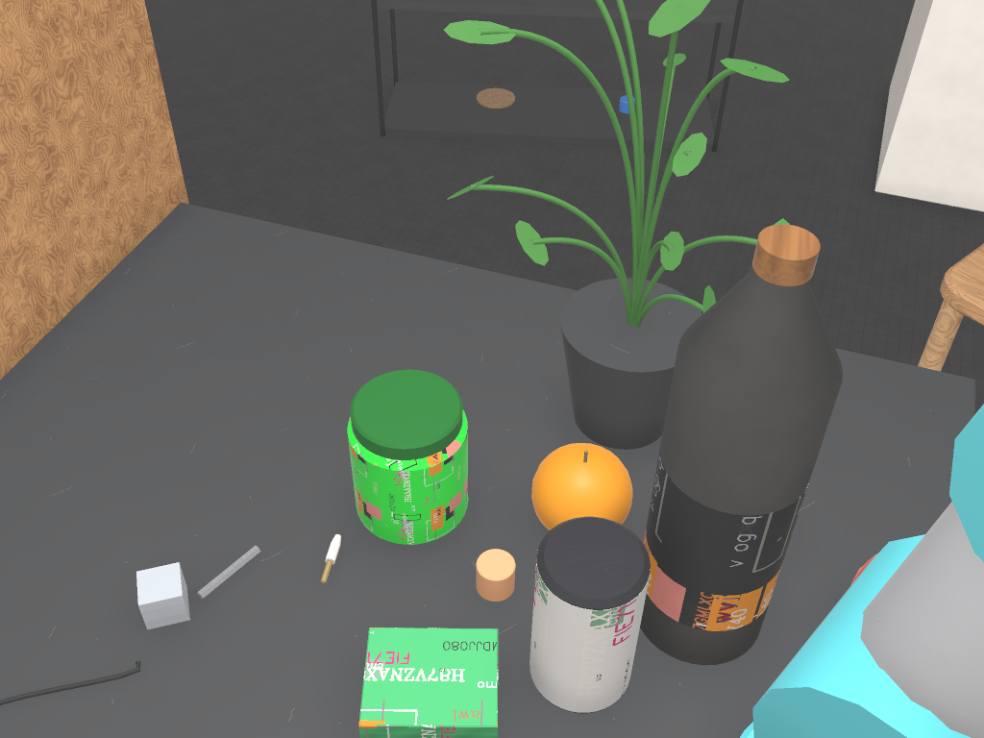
Prompt: Figure out whether the box seen at (430, 683) or the bottle seen at (738, 453) is nearer the camera.
Response: the bottle

Prompt: Figure out whether the can seen at (587, 612) or the cylinder seen at (495, 575) is nearer the camera.
Response: the can

Prompt: Figure out whether pixel (430, 508) or pixel (313, 73) is nearer the camera.
Response: pixel (430, 508)

Prompt: Figure out whether pixel (376, 537) or pixel (333, 51) is nearer the camera.
Response: pixel (376, 537)

